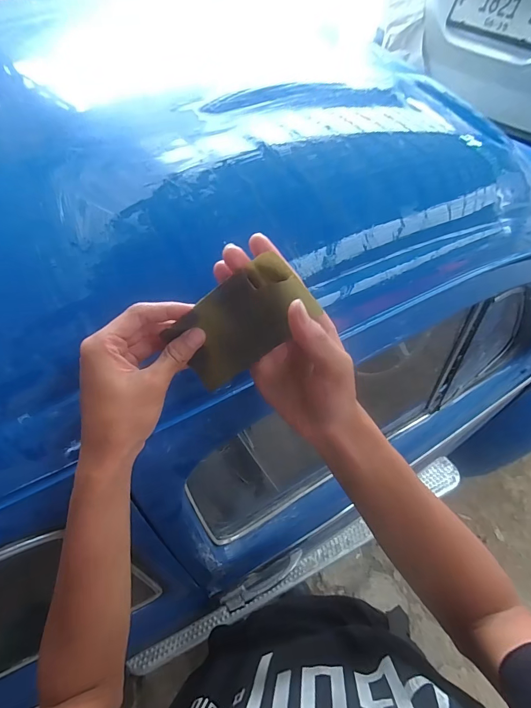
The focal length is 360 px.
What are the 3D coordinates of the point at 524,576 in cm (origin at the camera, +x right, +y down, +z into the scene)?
(96.4, 85.9, 138.3)

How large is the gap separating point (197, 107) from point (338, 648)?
61.1cm

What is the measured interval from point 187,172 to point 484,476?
1705 millimetres

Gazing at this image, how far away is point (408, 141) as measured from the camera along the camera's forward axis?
0.50 metres

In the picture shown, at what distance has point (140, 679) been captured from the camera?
3.544 ft

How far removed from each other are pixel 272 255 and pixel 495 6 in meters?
2.24

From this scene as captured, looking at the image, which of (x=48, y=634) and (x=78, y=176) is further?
(x=78, y=176)

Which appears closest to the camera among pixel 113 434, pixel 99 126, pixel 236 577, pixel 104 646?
pixel 113 434

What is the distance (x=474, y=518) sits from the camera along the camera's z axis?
1.53 metres

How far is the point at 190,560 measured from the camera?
47.9cm

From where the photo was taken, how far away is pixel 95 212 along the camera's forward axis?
0.35m

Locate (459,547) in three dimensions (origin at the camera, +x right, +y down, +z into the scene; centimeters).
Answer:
(16.3, 17.0, 31.1)

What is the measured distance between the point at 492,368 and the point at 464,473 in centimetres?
98.9

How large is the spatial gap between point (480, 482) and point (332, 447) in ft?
5.22

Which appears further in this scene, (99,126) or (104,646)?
(99,126)

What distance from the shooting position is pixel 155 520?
14.78 inches

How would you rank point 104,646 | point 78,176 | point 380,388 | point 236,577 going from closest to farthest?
point 104,646 < point 78,176 < point 236,577 < point 380,388

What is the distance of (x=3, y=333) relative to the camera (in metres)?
0.29

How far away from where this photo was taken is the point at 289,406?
31.4 centimetres

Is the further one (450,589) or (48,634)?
(450,589)

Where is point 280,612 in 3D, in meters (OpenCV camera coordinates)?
(0.019, 0.395, 0.508)

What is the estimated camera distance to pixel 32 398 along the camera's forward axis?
0.29m

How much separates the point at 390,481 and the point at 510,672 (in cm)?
14.8
